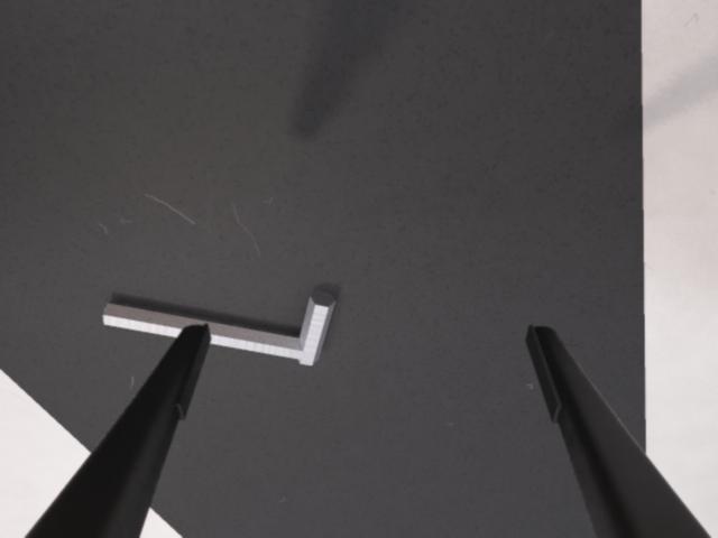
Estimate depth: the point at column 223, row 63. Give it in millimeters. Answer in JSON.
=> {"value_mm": 144}
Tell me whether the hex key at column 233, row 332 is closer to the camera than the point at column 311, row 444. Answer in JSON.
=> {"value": true}
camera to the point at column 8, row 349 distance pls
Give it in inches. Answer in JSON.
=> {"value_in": 8.4}
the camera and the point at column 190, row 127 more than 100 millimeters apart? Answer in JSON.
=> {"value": true}
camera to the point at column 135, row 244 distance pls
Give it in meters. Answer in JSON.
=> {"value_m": 0.181}
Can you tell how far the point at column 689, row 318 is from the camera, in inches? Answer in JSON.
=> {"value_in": 7.8}
